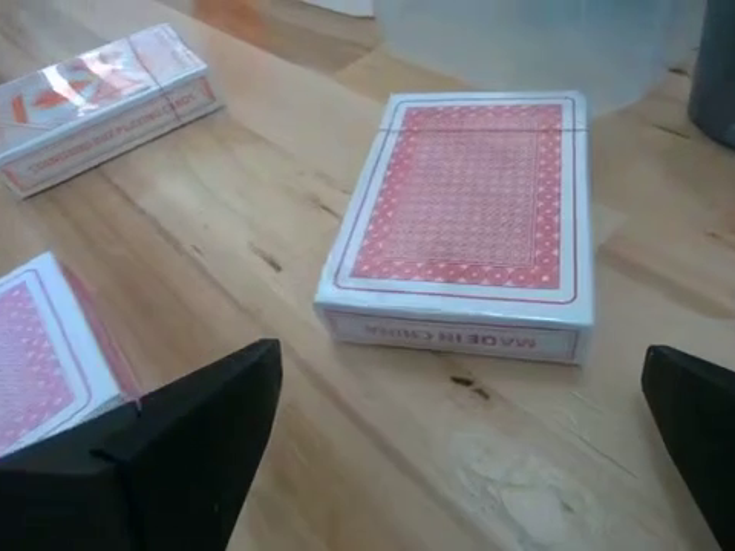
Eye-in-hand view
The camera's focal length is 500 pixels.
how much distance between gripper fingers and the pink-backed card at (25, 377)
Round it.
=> The fingertips are 4 inches from the pink-backed card at (25, 377).
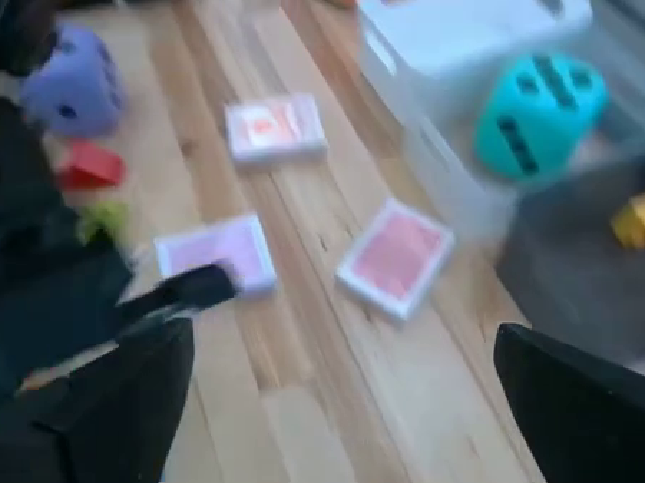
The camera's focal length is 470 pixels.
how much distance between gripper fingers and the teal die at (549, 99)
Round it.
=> The fingertips are 14 inches from the teal die at (549, 99).
